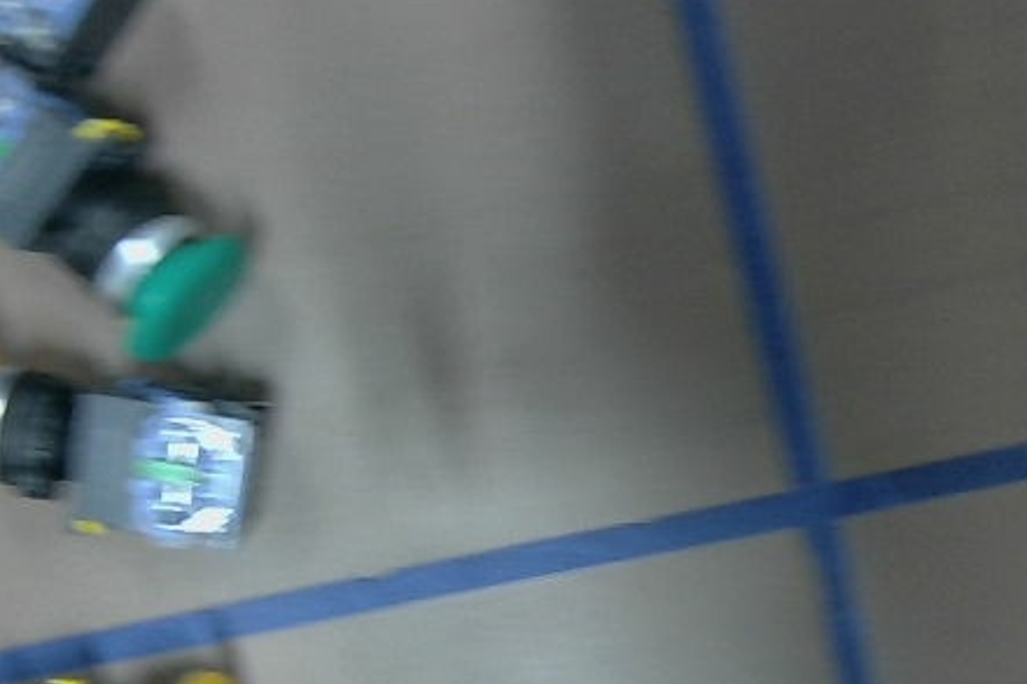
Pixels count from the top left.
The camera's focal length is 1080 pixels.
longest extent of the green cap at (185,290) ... 0.035 meters
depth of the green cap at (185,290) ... 0.247 meters
